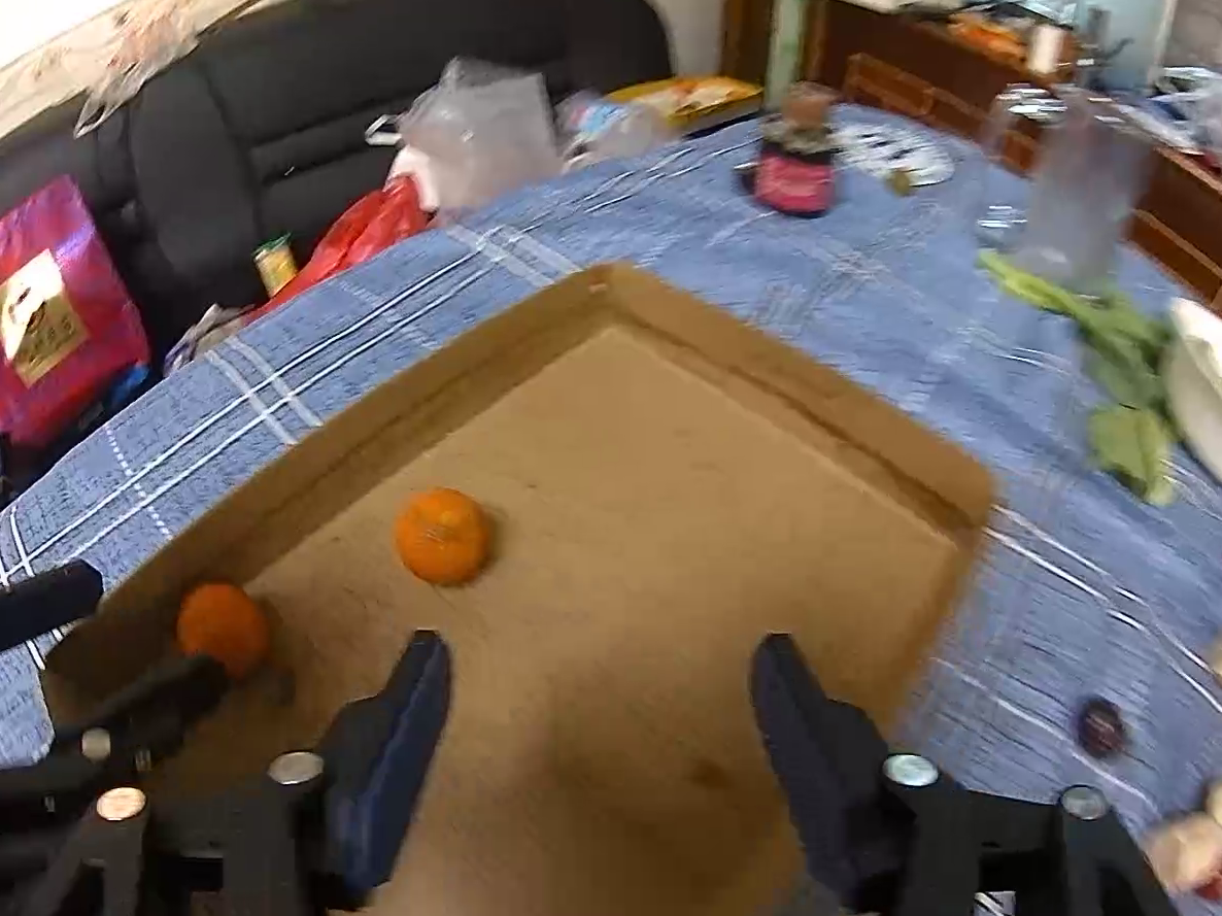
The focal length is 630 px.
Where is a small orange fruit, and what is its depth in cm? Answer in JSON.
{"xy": [444, 532], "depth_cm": 20.0}
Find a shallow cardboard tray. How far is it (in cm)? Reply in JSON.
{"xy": [690, 489], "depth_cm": 24.4}
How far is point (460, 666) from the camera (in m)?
0.197
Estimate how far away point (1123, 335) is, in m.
0.301
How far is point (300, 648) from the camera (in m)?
0.200
